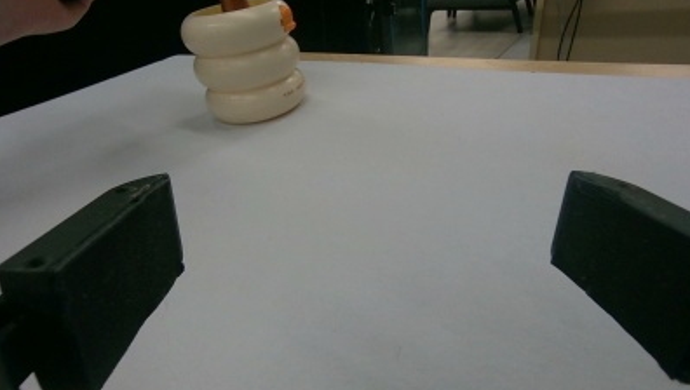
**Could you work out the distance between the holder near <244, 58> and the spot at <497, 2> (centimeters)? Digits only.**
328.9

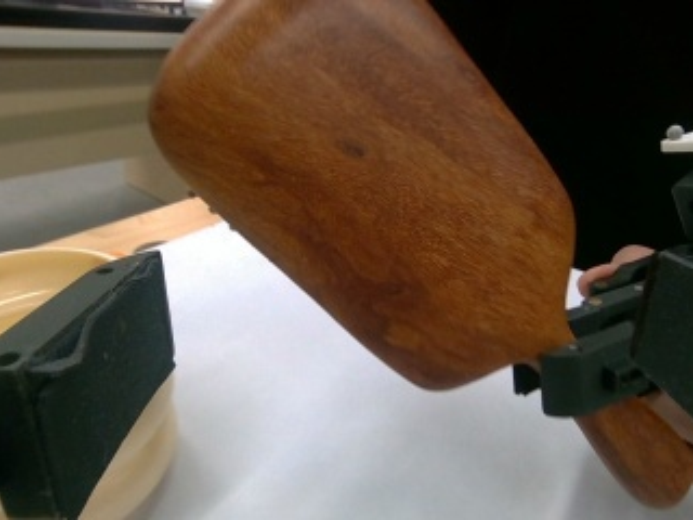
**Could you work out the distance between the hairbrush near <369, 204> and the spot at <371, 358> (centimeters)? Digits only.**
22.1

